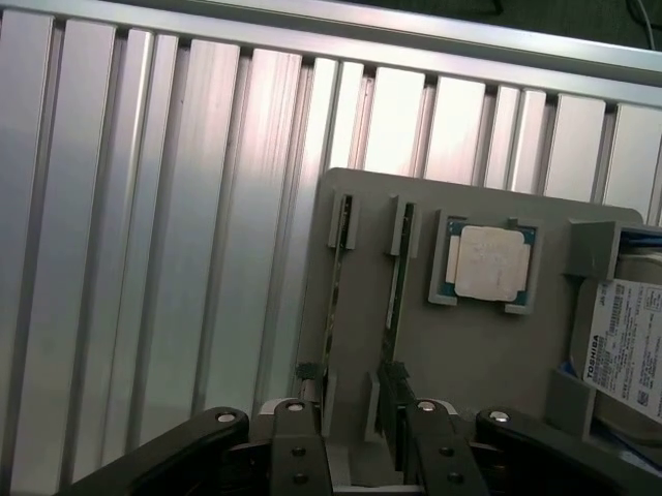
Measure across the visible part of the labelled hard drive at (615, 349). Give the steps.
Actual size ~ 8.5 cm
Edges: (615, 267), (615, 431)
Size in pixels = 431 - 267 = 164 px
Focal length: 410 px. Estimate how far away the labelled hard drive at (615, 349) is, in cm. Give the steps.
Distance from the camera = focal length * actual size / size in pixels = 410 * 8.5 / 164 = 21.2 cm
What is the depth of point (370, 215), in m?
0.253
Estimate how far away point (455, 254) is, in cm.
24.2
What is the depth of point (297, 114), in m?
0.265
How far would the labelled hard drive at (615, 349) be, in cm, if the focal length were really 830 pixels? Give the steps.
Distance from the camera = focal length * actual size / size in pixels = 830 * 8.5 / 164 = 43.0 cm
